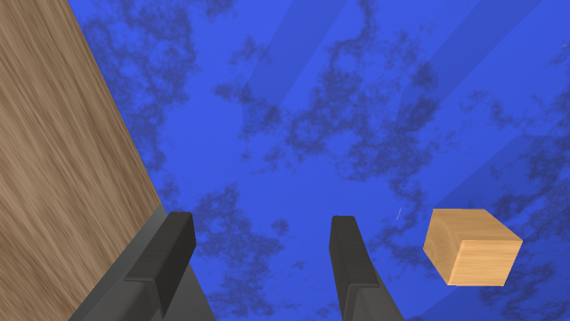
Input: Measure the spot at pixel column 416, row 85 to the cube near column 470, row 247, straight line.
1. 0.135 meters
2. 0.080 meters
Output: 2
Input: Camera-to-cube near column 470, row 247 range?
1. 0.127 meters
2. 0.217 meters
Output: 1
Input: How far away does the spot at pixel column 396, row 122 sit from the point where this was shot?
1. 0.133 meters
2. 0.193 meters
Output: 1
Input: distance camera the spot at pixel column 134, row 40
1. 0.218 meters
2. 0.119 meters
Output: 2
Input: From the spot at pixel column 353, row 150, how far is the spot at pixel column 541, row 63?
1. 0.250 meters
2. 0.151 meters
3. 0.091 meters
Output: 3
Input: Along the viewing direction, how far away is the spot at pixel column 541, row 63?
1. 0.185 meters
2. 0.123 meters
3. 0.279 meters
Output: 2
